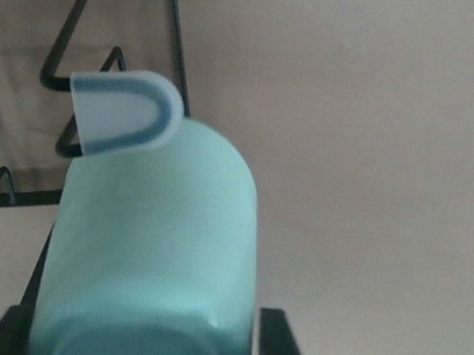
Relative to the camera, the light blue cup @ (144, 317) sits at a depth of 12.2 centimeters.
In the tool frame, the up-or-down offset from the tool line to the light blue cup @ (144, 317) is 2.3 centimeters up.
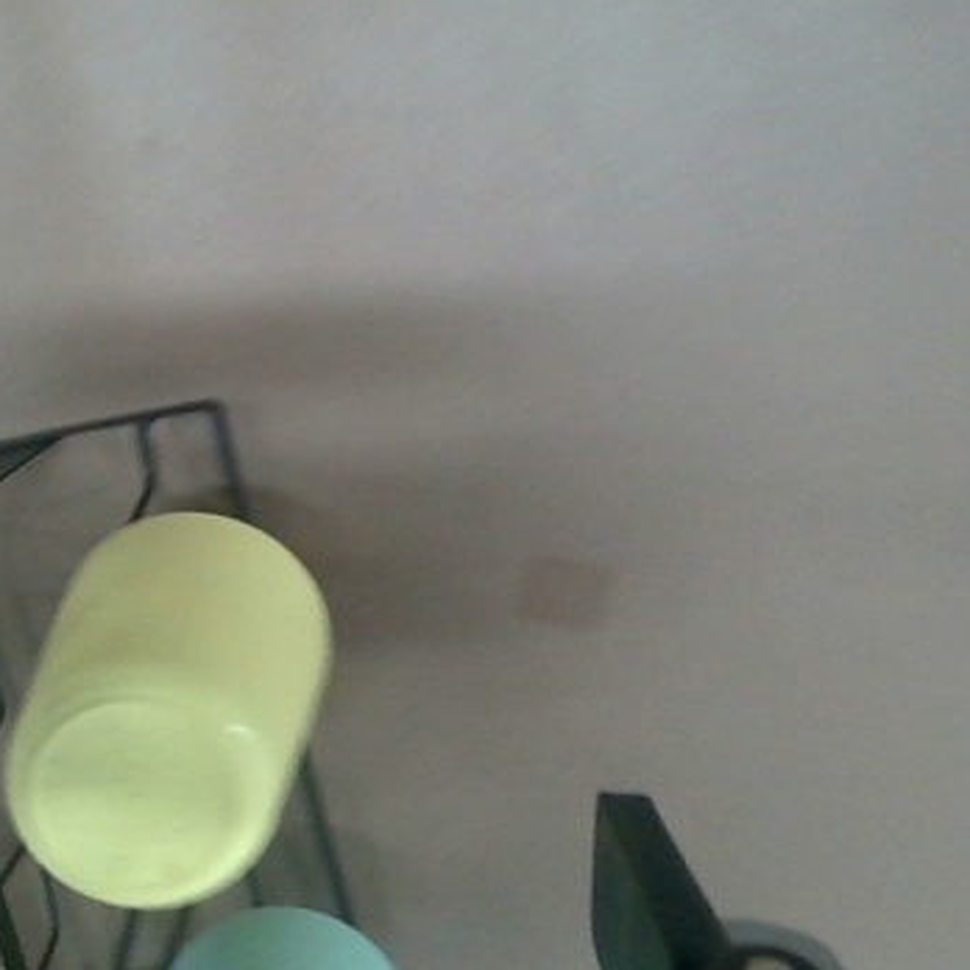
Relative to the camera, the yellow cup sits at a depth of 23.7 centimeters.
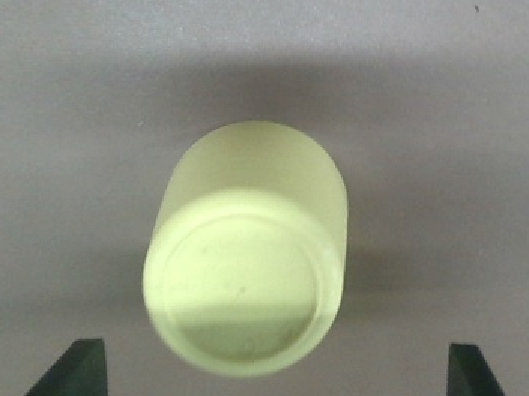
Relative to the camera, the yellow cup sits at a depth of 16.2 centimeters.
